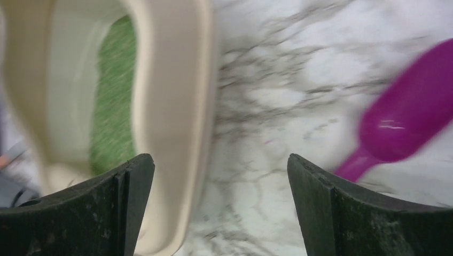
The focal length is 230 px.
[request] How far apart are the jaw tips and the litter box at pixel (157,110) in centimetres? No need to be exact. Digits only.
[reply] 10
[request] How far left/right must the TCP travel to sit in line with the scoop in centimetres? No need to be exact. Digits only. Positive means right.
[reply] 17
[request] What is the depth gap between the gripper fingertips and the scoop, along the approach direction only in centimetres? No need to be exact. Digits only.
[reply] 6
